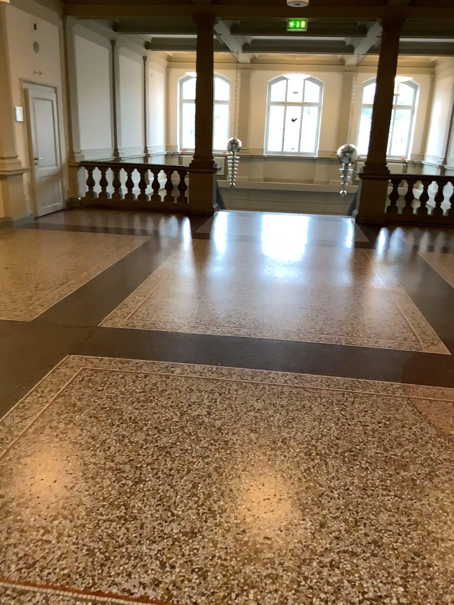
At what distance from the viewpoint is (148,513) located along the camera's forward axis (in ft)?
6.82

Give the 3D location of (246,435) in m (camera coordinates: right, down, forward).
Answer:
(0.10, 0.73, 2.65)

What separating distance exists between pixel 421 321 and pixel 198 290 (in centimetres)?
208

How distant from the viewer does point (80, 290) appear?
15.9 ft

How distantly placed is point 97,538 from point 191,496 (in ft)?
1.41

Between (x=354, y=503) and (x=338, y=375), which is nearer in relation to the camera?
(x=354, y=503)

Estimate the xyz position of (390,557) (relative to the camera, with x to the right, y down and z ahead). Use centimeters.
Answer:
(62, 99, 190)

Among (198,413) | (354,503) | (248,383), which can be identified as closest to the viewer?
(354,503)

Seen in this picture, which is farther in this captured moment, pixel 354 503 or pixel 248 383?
pixel 248 383

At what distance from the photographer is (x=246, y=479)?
230cm

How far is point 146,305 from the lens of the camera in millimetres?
4547

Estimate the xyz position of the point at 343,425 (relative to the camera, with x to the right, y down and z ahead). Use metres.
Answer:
(0.64, 0.71, 2.76)

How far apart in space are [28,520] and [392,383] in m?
2.29

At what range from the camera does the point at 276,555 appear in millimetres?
1887

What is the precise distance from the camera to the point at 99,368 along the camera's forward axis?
10.9ft

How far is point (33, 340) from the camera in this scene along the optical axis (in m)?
3.73

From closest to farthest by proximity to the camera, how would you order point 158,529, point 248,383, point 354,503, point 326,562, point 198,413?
point 326,562, point 158,529, point 354,503, point 198,413, point 248,383

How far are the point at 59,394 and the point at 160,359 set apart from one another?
2.56 feet

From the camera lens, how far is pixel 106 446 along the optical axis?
2502 millimetres

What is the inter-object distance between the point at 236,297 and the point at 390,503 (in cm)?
283

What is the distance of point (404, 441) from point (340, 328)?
5.24ft

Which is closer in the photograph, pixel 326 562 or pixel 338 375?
pixel 326 562

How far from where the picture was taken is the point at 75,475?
229 centimetres
